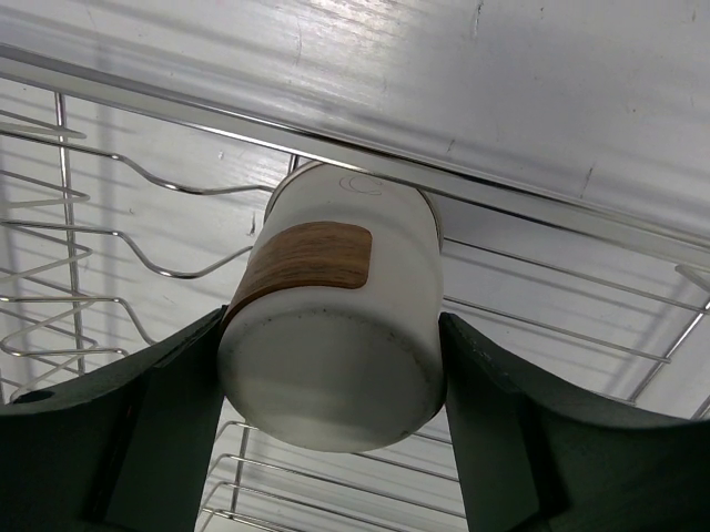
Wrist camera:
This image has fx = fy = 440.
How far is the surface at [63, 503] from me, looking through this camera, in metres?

It's about 0.064 metres away.

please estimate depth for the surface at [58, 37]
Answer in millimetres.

It's 202 millimetres away.

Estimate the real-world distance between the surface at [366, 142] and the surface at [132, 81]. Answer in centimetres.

Estimated: 11.6 centimetres.

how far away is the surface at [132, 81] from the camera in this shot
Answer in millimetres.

That's 206 millimetres.

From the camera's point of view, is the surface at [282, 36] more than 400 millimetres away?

no

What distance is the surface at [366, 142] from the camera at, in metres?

I'd say 0.204 metres.

